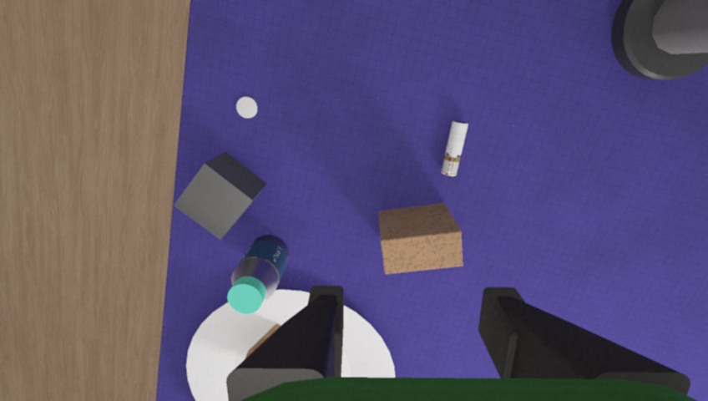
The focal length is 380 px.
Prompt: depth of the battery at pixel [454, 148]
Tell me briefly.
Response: Depth: 35.4 cm.

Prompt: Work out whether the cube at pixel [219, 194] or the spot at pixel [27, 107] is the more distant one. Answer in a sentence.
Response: The spot at pixel [27, 107] is further.

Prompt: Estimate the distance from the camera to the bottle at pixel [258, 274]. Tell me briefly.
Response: Estimated at 33.9 cm.

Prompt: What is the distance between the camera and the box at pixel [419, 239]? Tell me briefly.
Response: Depth: 32.1 cm.

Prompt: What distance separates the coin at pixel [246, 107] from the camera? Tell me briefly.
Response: Approximately 36.0 cm.

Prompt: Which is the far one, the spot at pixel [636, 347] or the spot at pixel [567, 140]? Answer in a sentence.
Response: It's the spot at pixel [636, 347].

